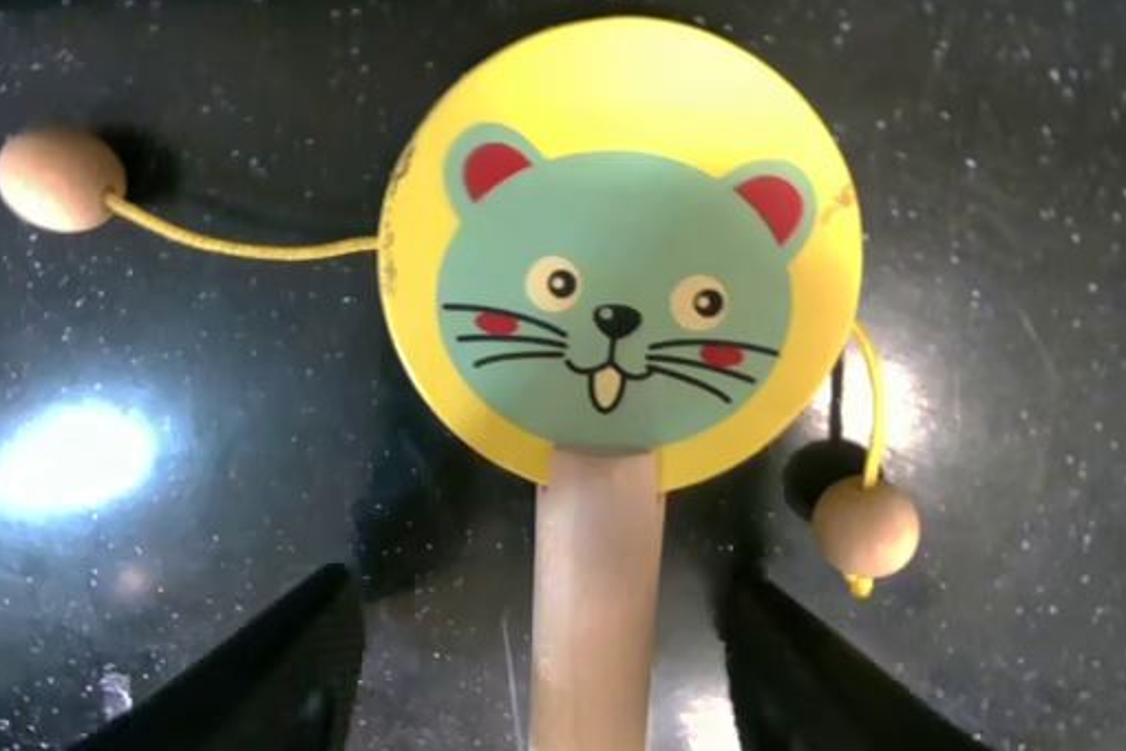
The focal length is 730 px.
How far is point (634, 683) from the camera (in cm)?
7.5
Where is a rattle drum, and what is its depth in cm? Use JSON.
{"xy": [610, 288], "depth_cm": 7.0}
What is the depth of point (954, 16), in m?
0.075
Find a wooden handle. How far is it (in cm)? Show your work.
Pixel: (597, 617)
Edges: (532, 599), (656, 602)
Span in the image = √((656 − 532)² + (602 − 599)²) = 124 px
Actual span ≈ 1.3 cm
Depth = focal length × actual span ÷ span in the image = 730 × 1.3 ÷ 124 = 7.7 cm
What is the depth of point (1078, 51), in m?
0.075
